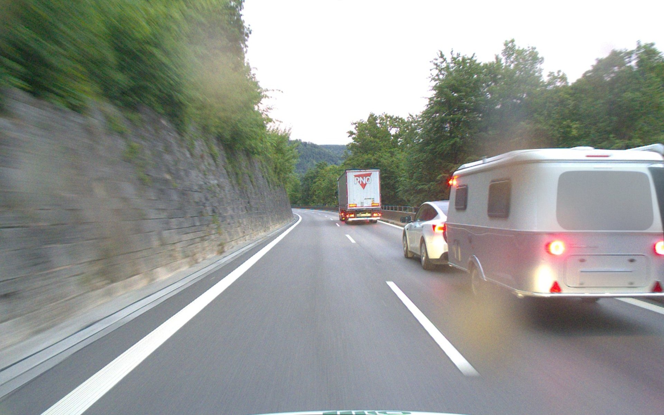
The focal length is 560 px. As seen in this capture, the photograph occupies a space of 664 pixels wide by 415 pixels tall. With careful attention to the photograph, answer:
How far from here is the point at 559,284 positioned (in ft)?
19.8

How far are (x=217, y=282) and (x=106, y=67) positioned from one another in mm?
4797

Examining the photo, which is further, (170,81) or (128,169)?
(170,81)

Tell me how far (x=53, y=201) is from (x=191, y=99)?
9.51m

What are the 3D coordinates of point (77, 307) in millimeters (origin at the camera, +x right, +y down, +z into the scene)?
(-3590, 1359, 7716)

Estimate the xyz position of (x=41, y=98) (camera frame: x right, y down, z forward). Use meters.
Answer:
(-4.94, -1.68, 9.31)

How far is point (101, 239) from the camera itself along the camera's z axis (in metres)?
9.12

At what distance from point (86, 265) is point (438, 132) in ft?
196

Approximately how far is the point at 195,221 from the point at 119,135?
4772 millimetres

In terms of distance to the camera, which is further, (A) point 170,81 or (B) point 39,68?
(A) point 170,81

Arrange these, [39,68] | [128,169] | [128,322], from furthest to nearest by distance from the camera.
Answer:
[128,169] → [39,68] → [128,322]

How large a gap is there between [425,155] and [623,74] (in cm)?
2248

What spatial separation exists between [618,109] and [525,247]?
163ft

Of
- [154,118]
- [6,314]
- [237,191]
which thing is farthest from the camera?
[237,191]

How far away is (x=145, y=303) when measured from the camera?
29.2ft

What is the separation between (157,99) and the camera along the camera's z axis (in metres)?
15.8

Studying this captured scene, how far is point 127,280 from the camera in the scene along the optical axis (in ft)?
31.6

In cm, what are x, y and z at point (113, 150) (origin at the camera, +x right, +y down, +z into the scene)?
(-437, -101, 1092)

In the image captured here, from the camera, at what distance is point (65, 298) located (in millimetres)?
7350

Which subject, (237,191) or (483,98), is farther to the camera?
(483,98)

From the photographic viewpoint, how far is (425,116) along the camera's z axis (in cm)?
6717

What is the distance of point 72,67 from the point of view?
9.38 m

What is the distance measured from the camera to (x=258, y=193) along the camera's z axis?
35.0m
